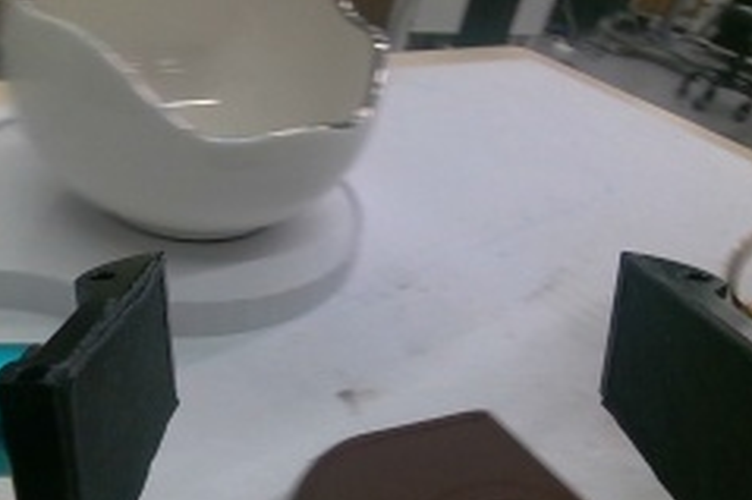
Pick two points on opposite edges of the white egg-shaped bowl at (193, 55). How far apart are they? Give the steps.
True size ≈ 12.9 cm
Opposite edges: (7, 77), (382, 77)
Apparent size = 382 - 7 = 375 px
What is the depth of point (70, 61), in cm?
20.0
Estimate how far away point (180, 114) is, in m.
0.299
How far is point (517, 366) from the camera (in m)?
0.266
